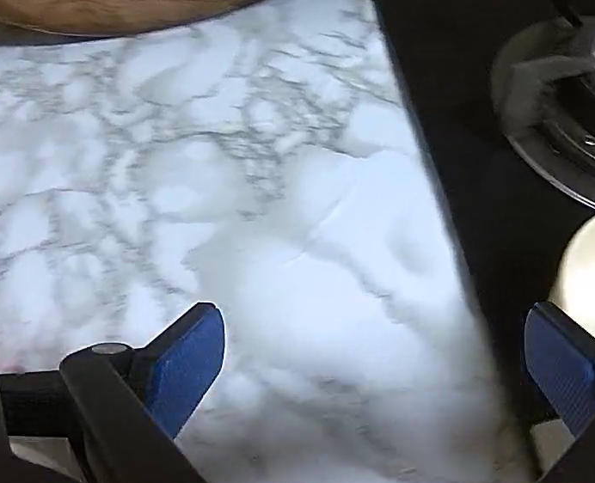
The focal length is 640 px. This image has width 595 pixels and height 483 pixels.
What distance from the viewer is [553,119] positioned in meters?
0.377

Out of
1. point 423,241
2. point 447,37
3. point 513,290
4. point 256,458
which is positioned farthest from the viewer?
point 447,37

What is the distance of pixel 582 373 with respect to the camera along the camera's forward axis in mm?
105

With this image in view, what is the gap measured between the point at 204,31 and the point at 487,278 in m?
0.284

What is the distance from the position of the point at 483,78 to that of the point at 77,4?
297mm

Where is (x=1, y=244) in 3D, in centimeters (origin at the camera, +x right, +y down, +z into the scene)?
(-17.8, 0.6, 35.8)

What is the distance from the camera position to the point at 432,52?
438mm

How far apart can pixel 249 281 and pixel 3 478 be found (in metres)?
0.275

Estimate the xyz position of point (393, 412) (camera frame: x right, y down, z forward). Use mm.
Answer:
(43, 81, 295)

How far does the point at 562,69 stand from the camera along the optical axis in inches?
13.46

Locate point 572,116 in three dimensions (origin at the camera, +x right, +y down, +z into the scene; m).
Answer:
(0.175, -0.078, 0.380)

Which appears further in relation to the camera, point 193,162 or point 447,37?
point 447,37

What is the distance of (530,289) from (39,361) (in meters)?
0.259

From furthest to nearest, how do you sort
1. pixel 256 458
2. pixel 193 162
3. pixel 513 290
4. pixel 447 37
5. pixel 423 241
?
pixel 447 37 → pixel 193 162 → pixel 423 241 → pixel 513 290 → pixel 256 458

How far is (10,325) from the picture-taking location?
1.073 feet

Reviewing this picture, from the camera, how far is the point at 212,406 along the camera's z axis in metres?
0.300

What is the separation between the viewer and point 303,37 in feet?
1.509

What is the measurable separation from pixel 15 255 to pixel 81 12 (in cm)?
19.4

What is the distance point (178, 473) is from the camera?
7.2 cm

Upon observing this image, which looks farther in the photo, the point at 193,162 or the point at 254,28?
the point at 254,28

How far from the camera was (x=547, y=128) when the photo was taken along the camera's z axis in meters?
0.373

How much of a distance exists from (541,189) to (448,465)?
0.173 meters

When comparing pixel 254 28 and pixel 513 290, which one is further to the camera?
pixel 254 28
